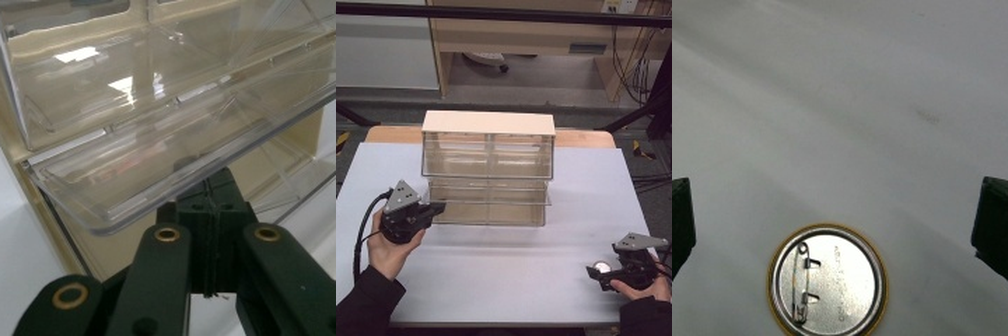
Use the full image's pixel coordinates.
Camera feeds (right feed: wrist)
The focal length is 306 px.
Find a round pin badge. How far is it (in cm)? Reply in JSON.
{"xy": [828, 279], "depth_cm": 11.2}
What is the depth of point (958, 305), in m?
0.107
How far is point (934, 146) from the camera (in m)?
0.137
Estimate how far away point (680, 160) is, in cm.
14.0
